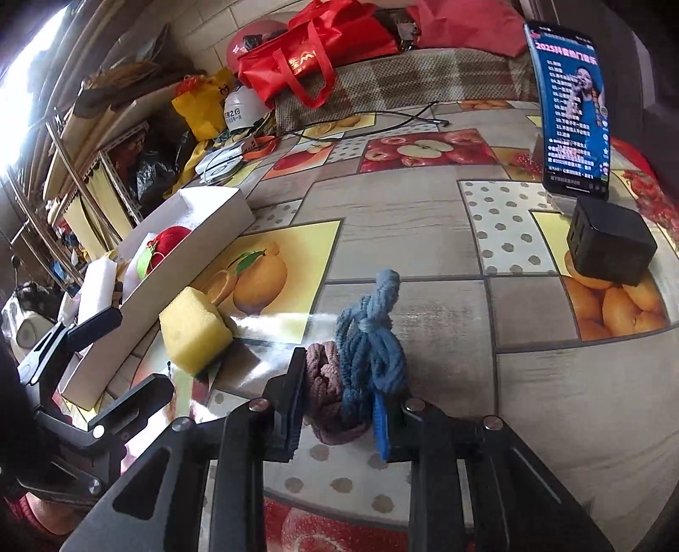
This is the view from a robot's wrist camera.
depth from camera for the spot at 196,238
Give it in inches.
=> Roughly 8.7 in from the viewpoint.
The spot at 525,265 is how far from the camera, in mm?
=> 135 mm or so.
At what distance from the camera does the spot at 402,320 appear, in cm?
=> 14.0 cm.
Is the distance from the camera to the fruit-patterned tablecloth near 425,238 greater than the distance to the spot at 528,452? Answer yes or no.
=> yes
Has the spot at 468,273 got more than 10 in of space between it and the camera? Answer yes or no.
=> no
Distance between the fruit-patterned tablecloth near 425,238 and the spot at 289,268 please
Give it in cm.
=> ~10.3 cm
